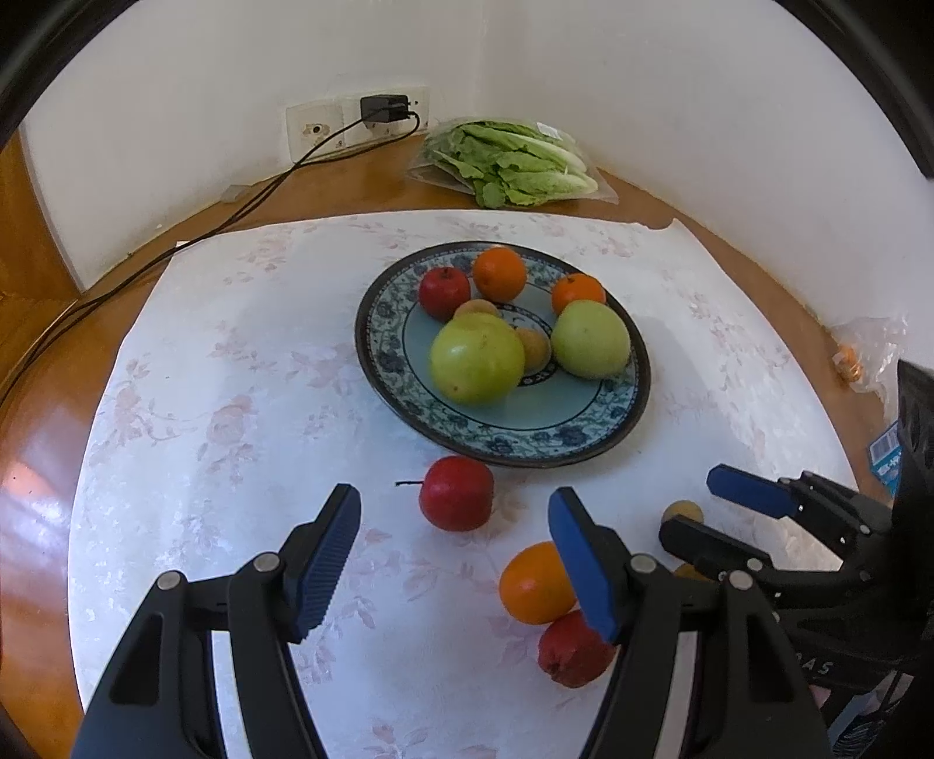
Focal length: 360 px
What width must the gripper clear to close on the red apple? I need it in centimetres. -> 2.8 centimetres.
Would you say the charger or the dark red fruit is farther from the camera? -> The charger.
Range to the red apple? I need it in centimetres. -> 13.2 centimetres.
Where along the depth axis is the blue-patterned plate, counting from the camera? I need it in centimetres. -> 16.7 centimetres.
